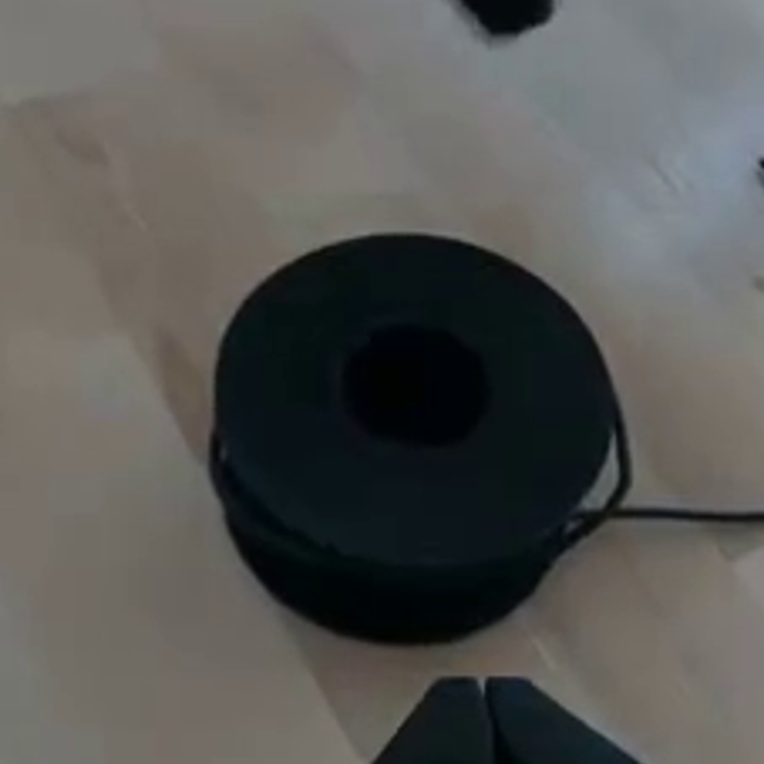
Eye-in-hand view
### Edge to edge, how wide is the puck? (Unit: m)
0.066

